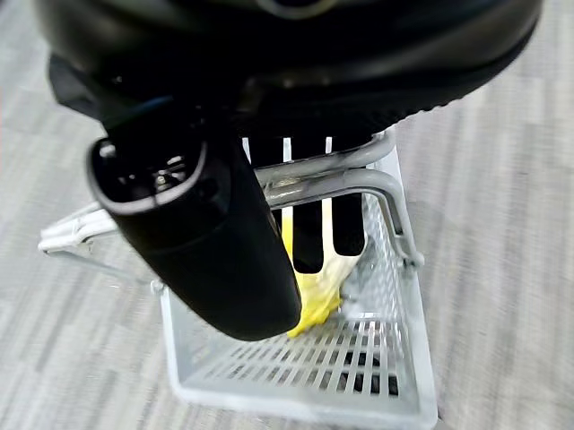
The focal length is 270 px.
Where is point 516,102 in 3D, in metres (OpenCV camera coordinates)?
(0.526, -0.276, 0.616)

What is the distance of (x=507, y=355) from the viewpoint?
483 millimetres

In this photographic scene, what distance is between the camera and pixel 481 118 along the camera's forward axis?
62.4 centimetres

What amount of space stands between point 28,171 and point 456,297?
1.420 meters

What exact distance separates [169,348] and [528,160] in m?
0.749

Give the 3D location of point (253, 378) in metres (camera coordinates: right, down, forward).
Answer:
(-0.035, 0.167, 0.292)

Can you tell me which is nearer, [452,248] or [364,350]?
[364,350]

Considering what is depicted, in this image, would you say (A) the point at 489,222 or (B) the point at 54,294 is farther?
(B) the point at 54,294

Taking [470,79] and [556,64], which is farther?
[556,64]

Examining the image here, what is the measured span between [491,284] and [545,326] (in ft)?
0.350

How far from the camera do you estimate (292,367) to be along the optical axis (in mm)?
307

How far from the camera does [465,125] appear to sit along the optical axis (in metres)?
0.628

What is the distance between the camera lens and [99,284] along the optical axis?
0.777 m

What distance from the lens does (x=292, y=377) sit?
11.50 inches

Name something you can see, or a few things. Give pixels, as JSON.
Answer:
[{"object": "basket", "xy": [395, 394]}]

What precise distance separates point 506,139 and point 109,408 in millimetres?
1118

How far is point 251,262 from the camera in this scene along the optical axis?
6.3cm

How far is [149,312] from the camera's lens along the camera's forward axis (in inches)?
27.90
